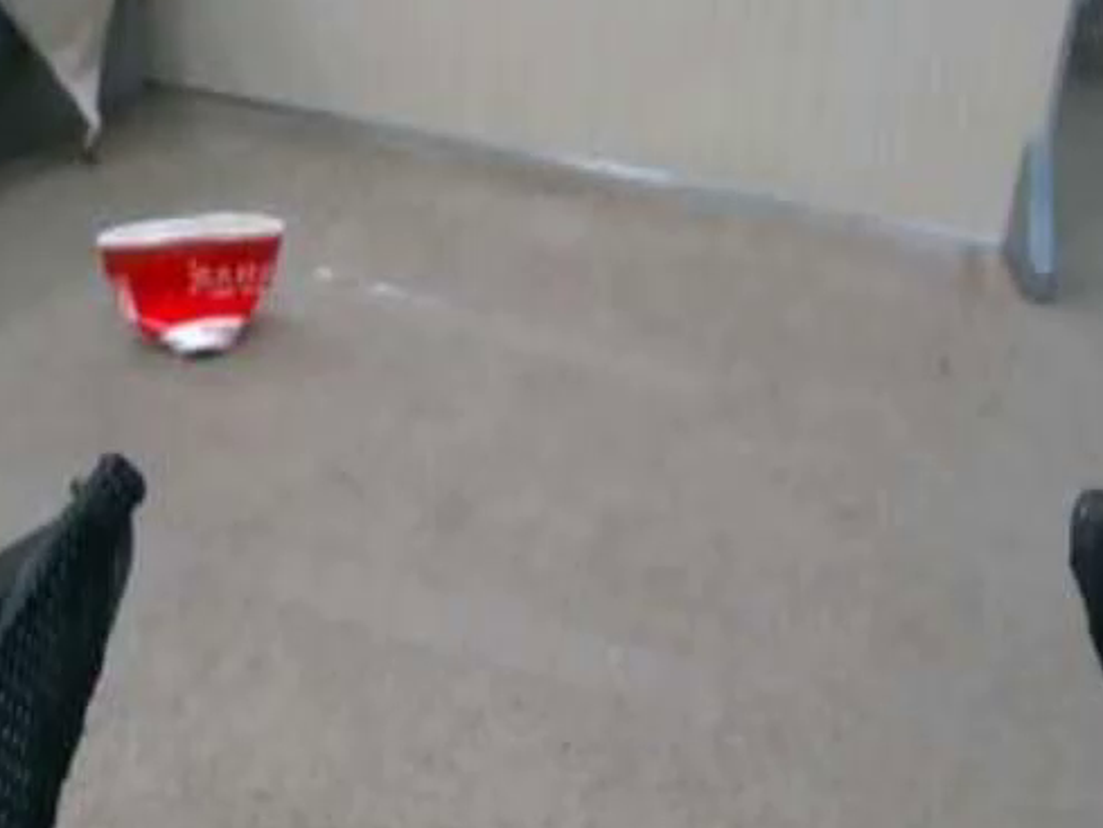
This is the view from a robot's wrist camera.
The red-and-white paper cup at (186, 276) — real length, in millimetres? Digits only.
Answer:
134
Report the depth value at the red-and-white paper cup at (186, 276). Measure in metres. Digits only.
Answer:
0.954
